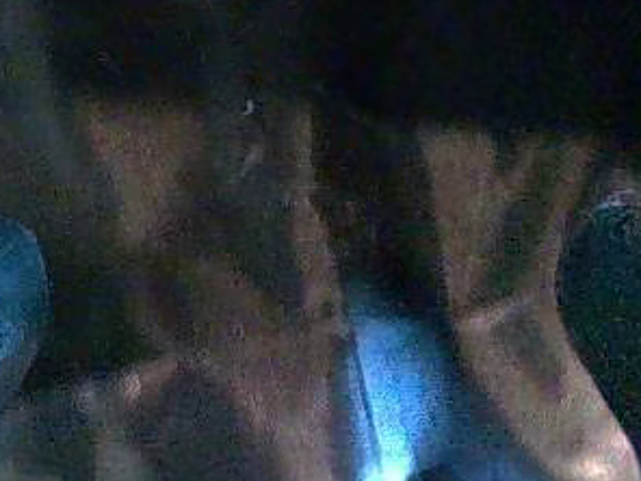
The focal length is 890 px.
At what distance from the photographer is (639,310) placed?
0.297 ft

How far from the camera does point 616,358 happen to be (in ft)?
0.316

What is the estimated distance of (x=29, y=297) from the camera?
0.302 feet

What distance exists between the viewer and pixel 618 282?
95 mm
